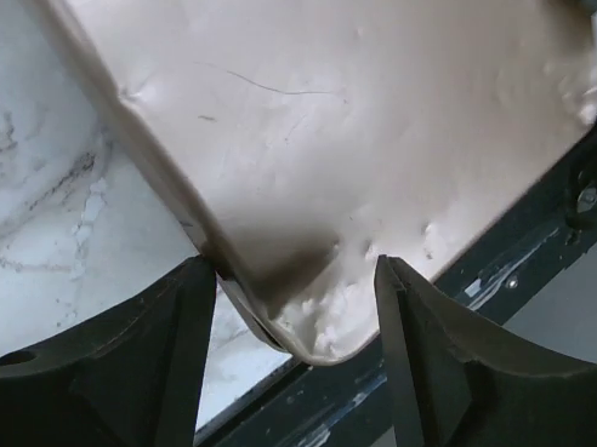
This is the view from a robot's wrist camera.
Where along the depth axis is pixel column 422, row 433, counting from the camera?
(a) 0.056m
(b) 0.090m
b

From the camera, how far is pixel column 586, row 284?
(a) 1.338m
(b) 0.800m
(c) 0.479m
c

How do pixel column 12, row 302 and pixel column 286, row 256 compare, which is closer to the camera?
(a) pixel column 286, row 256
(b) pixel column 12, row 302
a

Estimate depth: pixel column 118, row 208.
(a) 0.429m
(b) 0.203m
b

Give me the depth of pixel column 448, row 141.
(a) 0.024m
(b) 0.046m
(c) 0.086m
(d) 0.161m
d

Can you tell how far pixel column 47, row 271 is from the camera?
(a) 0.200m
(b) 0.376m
a

